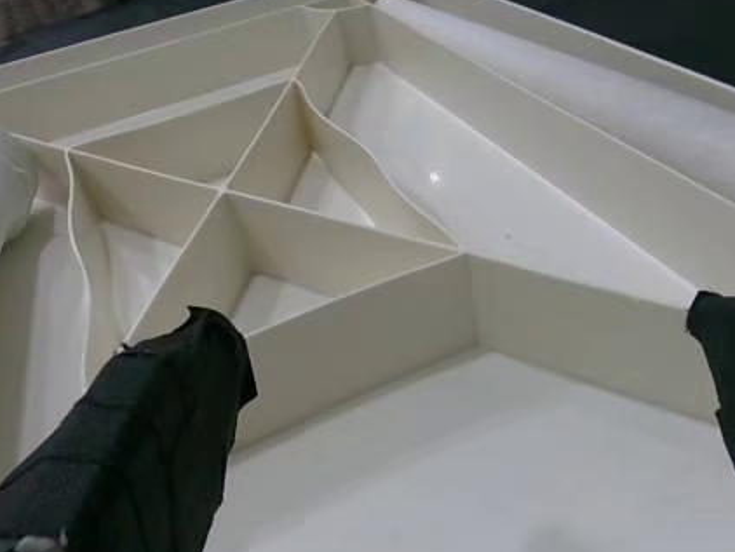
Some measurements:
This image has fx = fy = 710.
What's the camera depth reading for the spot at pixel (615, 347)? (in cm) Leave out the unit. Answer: 18.0
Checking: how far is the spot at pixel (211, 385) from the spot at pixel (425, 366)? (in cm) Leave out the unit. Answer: 12.2
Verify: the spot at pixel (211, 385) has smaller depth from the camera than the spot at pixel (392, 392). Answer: Yes.
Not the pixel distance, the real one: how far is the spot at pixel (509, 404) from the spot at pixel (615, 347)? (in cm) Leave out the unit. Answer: 3.2
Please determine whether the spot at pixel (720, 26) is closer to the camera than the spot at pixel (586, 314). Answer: No.
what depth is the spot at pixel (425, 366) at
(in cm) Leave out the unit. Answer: 20.6
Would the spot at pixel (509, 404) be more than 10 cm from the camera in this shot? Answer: Yes.
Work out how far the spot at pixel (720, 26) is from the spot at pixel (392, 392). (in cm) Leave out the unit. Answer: 28.5
